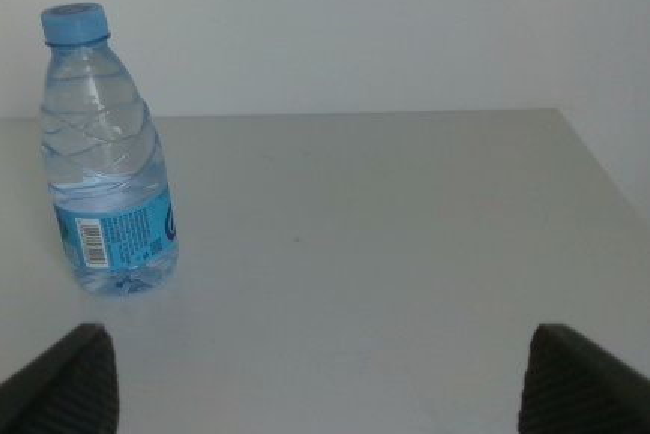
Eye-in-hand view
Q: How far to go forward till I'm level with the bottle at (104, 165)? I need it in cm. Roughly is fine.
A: 25 cm or so.
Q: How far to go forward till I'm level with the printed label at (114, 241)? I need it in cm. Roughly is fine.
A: 25 cm or so.
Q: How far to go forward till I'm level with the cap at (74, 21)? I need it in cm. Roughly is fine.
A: 24 cm or so.
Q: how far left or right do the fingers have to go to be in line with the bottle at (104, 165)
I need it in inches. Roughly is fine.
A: Something like 4 in left.
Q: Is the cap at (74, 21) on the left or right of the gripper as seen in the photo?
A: I'm going with left.
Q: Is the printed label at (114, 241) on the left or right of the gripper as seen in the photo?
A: Looks like left.
